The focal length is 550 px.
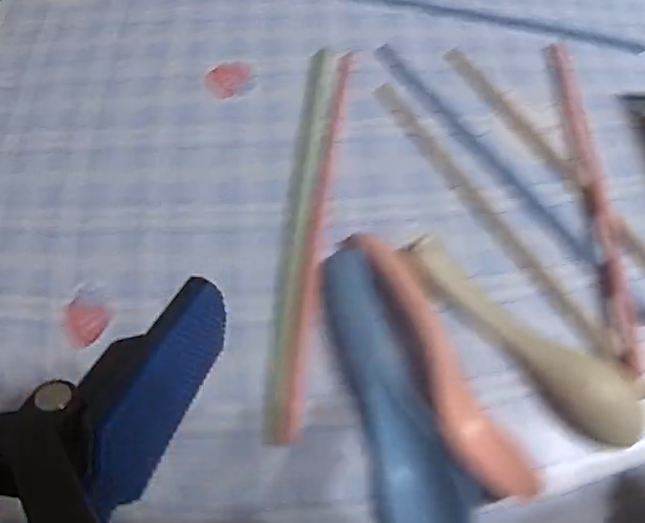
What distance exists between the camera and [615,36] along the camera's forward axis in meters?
0.338

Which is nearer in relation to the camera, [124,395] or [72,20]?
[124,395]

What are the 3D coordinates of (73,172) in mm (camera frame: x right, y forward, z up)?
(-142, 285, 41)

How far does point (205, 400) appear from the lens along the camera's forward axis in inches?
9.58

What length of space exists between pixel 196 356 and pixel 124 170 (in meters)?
0.209

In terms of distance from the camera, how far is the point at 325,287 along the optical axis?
0.265m

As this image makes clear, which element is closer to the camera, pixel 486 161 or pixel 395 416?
pixel 395 416

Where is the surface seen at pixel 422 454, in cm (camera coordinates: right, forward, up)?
(4.0, 23.1, -8.7)

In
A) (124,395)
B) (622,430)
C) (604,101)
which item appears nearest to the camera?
(124,395)

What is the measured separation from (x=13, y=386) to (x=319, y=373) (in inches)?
6.09

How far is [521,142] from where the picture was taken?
29.9cm

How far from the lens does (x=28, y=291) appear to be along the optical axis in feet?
0.851

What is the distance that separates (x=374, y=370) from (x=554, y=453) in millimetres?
93

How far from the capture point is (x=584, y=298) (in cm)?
26.2

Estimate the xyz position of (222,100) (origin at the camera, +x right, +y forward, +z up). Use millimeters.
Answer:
(-60, 307, 90)

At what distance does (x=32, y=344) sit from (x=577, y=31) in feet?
1.317

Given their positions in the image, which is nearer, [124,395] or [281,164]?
[124,395]

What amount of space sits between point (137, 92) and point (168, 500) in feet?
0.734

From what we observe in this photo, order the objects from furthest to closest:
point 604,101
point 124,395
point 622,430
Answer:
point 604,101, point 622,430, point 124,395

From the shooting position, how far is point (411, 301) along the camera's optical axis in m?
0.246

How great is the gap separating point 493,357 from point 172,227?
0.170 m

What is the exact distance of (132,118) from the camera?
30.0 cm

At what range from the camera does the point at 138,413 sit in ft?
0.277
